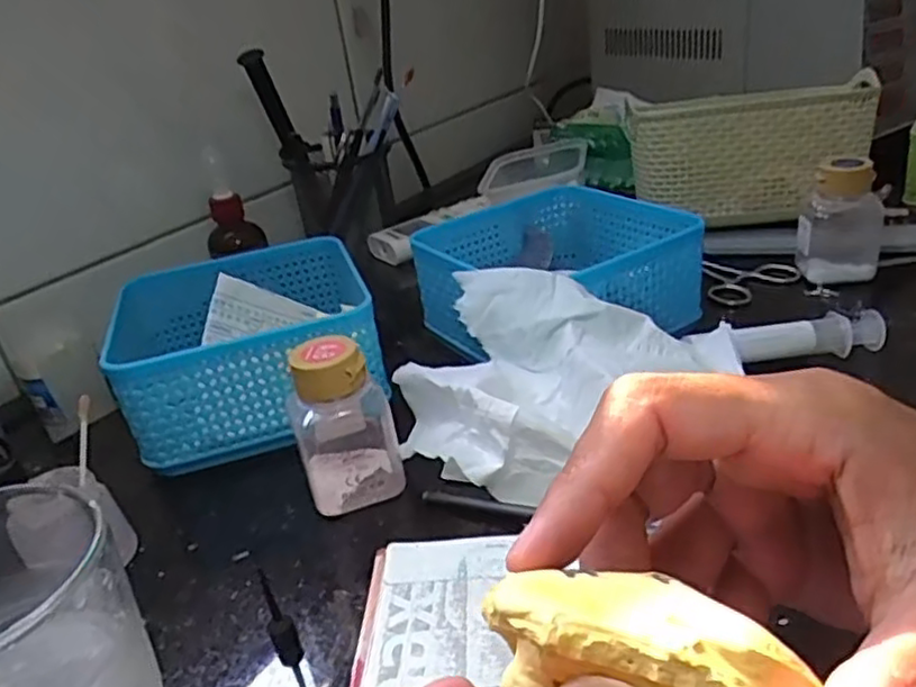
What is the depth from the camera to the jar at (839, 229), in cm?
46.3
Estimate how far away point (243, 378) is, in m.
0.39
